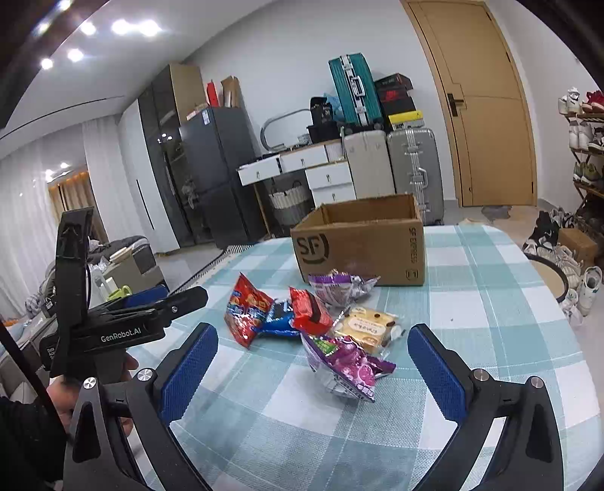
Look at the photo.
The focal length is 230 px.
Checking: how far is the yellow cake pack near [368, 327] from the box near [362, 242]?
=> 136 mm
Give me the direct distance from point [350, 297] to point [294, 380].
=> 147 mm
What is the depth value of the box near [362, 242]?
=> 355 mm
